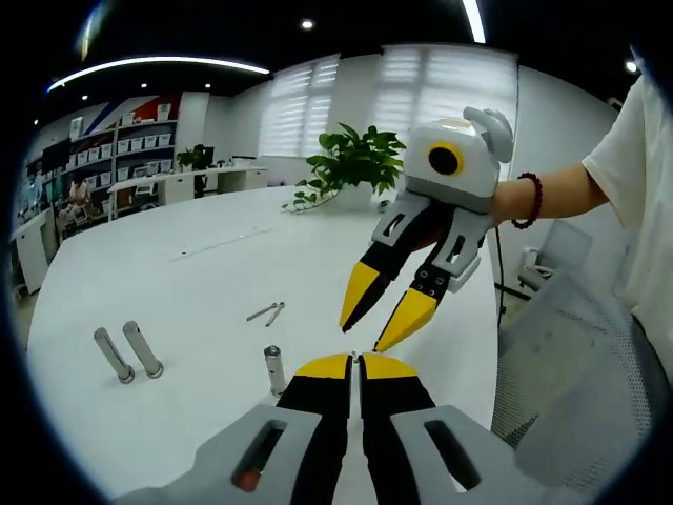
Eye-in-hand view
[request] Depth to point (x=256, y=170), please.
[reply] 293.0 cm
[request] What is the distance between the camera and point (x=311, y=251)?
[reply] 48.2 cm
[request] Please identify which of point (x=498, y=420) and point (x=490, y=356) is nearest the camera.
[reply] point (x=498, y=420)
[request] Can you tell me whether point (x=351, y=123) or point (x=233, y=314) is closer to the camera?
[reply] point (x=233, y=314)
